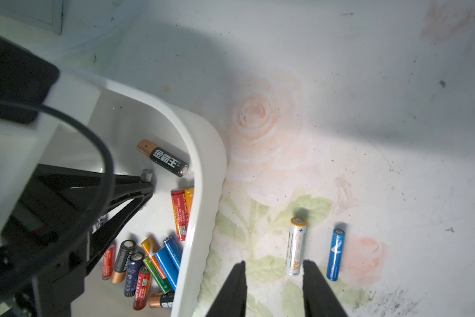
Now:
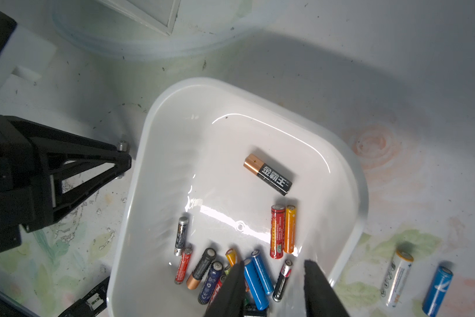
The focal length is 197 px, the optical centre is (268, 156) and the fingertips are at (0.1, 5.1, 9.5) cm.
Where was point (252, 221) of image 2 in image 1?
[162, 207]
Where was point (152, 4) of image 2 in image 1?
[22, 4]
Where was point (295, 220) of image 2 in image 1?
[192, 199]
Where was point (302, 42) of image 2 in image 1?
[175, 22]
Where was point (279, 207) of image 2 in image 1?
[178, 189]
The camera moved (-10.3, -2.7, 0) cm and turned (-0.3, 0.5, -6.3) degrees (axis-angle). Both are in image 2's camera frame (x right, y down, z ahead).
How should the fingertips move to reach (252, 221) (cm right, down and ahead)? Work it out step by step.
Match in image 1: (162, 207)
Lens distortion: small
With the camera's turn undone = (162, 207) rotated by (0.3, -0.5, 6.3) degrees = (155, 194)
Disparity in x = 155 - 252 = -97 px
Pixels from centre = 155 - 268 = -113 px
Depth = (focal length × move right - pixels from centre × move ahead) / disparity = (197 × (-10.3) - (-113) × 0) / (-97) = (-2029.1 - 0) / (-97) = -2029.1 / (-97) = 20.9 cm
Right of the camera ≈ -1.6 cm
Down from the camera ≈ 6.5 cm
Offset = (right, down, depth) - fingertips = (-1.6, 6.5, 20.9) - (0.1, 5.1, 9.5) = (-1.7, 1.4, 11.4) cm
Between the fingers? no
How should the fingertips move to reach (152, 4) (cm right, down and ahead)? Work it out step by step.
Match in image 1: (22, 4)
Lens distortion: small
With the camera's turn undone = (22, 4) rotated by (0.3, -0.5, 6.3) degrees = (35, -26)
Disparity in x = 35 - 152 = -117 px
Pixels from centre = 35 - 268 = -233 px
Depth = (focal length × move right - pixels from centre × move ahead) / disparity = (197 × (-10.3) - (-233) × 0) / (-117) = (-2029.1 - 0) / (-117) = -2029.1 / (-117) = 17.3 cm
Right of the camera ≈ -10.2 cm
Down from the camera ≈ -12.5 cm
Offset = (right, down, depth) - fingertips = (-10.2, -12.5, 17.3) - (0.1, 5.1, 9.5) = (-10.3, -17.6, 7.8) cm
Between the fingers? no
